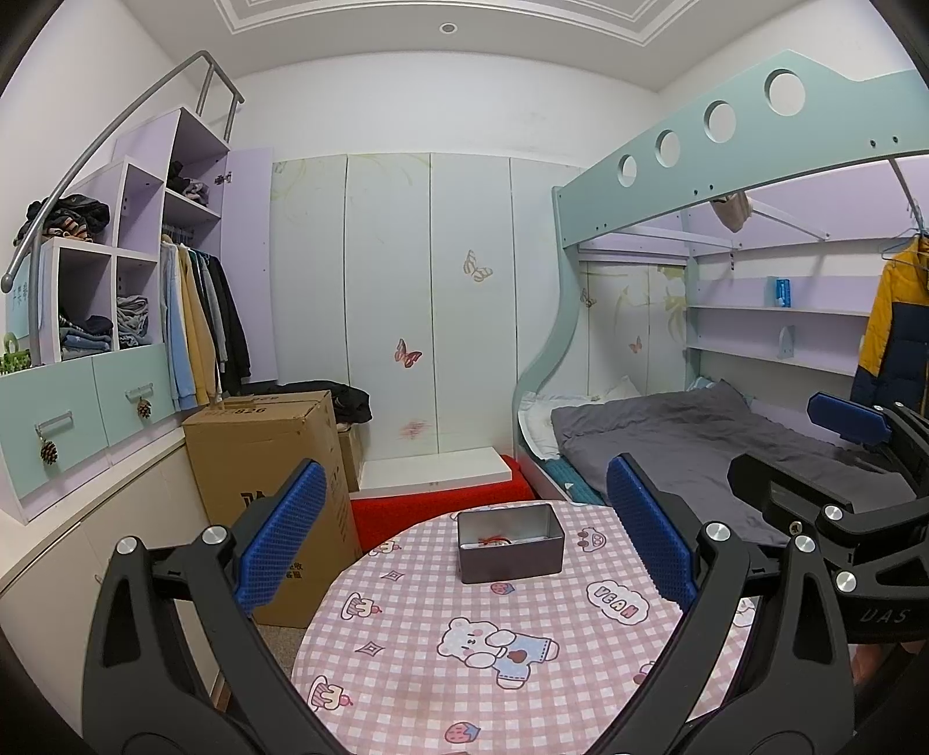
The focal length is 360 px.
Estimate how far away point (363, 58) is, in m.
1.394
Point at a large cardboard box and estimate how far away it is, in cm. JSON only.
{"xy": [247, 446], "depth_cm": 84.4}
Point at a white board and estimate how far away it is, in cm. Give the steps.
Pixel: (472, 218)
Edges: (433, 304), (514, 302)
Span in the image = sqrt((514 - 433)^2 + (304 - 302)^2) = 81 px
True span: about 38.6 cm
Depth = focal length * true span / span in the image = 360 * 38.6 / 81 = 171.6 cm
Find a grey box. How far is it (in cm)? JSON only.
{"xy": [533, 552], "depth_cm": 42.4}
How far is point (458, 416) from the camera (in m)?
1.707
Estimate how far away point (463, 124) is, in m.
1.554
